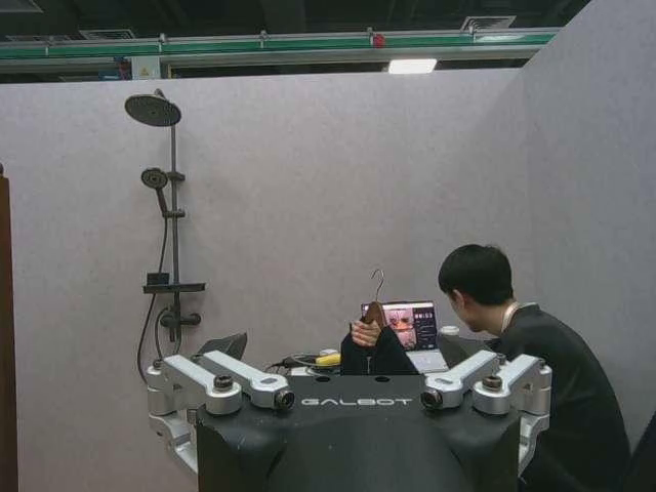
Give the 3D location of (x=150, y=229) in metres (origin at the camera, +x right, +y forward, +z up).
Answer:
(-0.891, 2.063, 0.101)

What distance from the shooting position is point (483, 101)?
6.935 ft

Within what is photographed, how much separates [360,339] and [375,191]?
1.17 meters

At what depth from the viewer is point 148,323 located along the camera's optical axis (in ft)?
6.69

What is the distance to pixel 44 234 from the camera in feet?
6.74

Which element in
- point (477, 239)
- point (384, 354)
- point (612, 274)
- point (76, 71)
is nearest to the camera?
point (384, 354)

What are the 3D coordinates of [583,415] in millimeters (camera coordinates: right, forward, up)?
(622, 948, -399)

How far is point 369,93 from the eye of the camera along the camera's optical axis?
82.94 inches

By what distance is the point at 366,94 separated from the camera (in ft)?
6.91

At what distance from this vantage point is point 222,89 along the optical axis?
2096 mm

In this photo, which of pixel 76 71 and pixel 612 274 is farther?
pixel 76 71

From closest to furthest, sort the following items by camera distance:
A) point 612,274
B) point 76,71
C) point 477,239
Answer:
1. point 612,274
2. point 477,239
3. point 76,71

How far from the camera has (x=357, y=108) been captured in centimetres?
210.3

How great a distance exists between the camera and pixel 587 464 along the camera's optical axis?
0.94m

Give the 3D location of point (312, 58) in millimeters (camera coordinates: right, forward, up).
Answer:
(-106, 3849, 1829)

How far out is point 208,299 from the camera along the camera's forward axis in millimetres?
2055

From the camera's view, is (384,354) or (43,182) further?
(43,182)

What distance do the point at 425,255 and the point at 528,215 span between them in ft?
1.92

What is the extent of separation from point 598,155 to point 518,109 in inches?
25.32

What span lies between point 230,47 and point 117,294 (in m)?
2.73

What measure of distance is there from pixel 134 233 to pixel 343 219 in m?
1.08

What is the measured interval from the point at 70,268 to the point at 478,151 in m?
2.21
